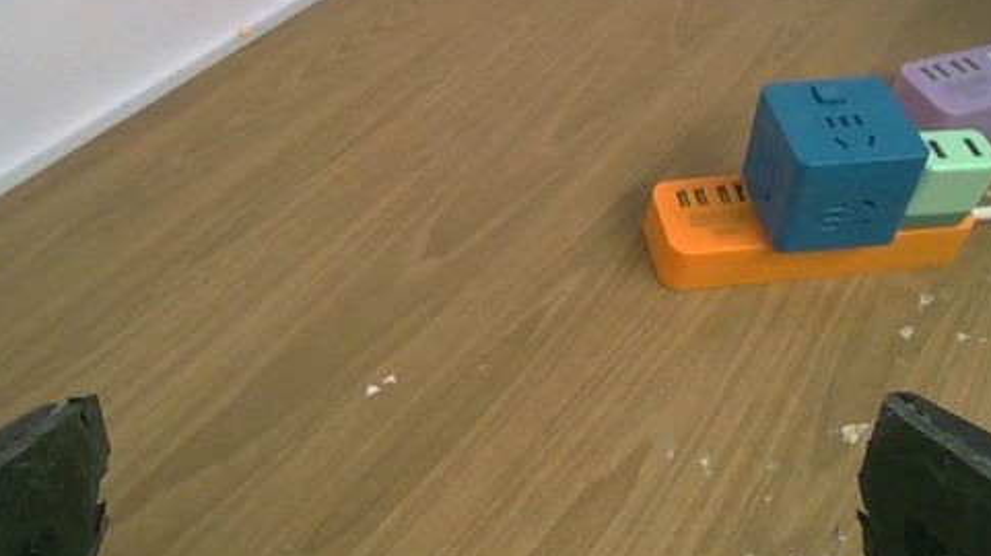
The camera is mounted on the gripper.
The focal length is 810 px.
(1) Determine whether the pale green plug lies to the left or right of the gripper fingers in image coordinates.
Solution: right
(2) Hey, how would you shift the socket @ (707, 239) so it ends up where the pale green plug @ (963, 163) is? Use the camera's left/right, up/down and forward/back.
Solution: right 109 millimetres, then up 37 millimetres, then back 29 millimetres
